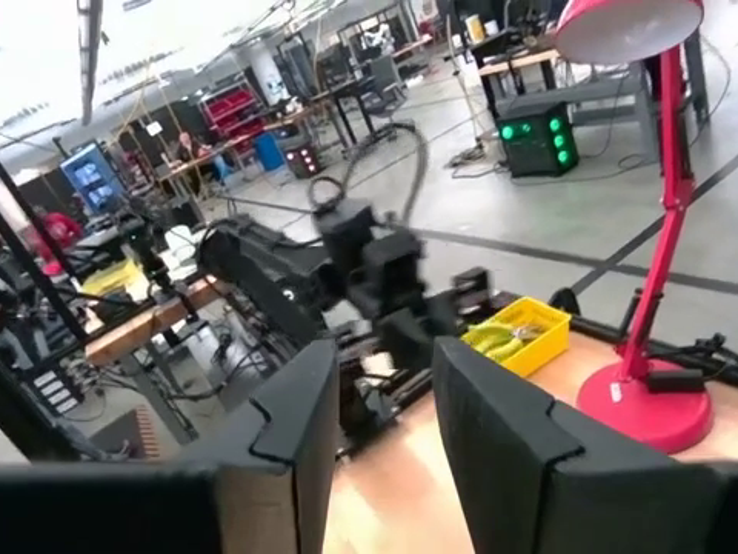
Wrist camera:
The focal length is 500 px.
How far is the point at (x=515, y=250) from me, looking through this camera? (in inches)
The camera is 117.6 inches from the point at (x=515, y=250).
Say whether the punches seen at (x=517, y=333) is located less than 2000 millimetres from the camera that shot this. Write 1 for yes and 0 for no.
1
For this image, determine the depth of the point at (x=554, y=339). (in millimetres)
That's 789 millimetres.
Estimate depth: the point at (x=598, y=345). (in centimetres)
It's about 78.1 centimetres away.
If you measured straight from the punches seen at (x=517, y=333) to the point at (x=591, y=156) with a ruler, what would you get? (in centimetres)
It comes to 339.9 centimetres.
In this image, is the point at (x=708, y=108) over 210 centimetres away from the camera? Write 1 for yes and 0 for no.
1
